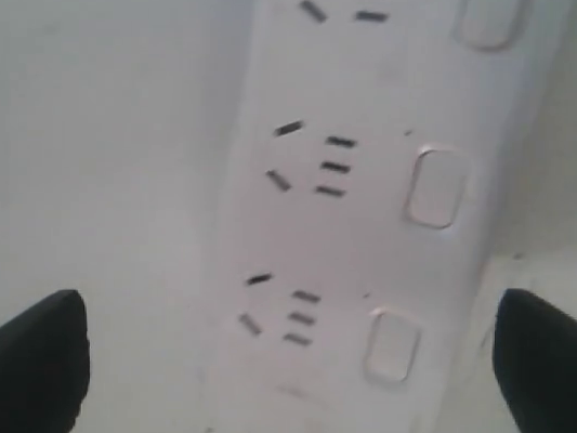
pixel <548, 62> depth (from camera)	4.7 inches.
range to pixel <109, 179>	8.2 inches.
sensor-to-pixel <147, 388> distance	8.9 inches.
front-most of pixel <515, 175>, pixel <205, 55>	Pixel <515, 175>.
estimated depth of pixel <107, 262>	8.6 inches.
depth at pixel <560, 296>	5.2 inches.
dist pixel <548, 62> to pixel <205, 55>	4.3 inches.
